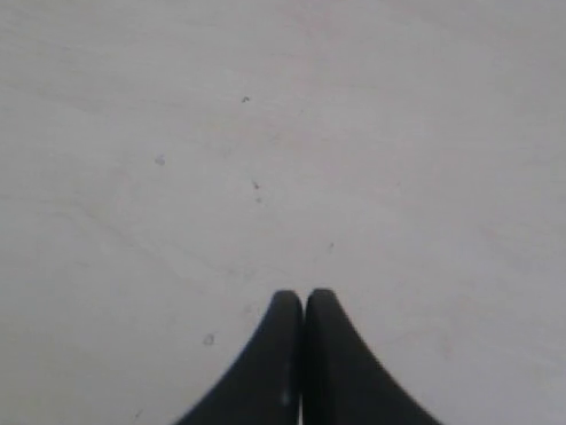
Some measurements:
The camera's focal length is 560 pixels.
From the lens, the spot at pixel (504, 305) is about 0.241 meters away.
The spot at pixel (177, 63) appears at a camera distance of 0.237 meters.
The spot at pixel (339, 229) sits 0.235 meters from the camera.
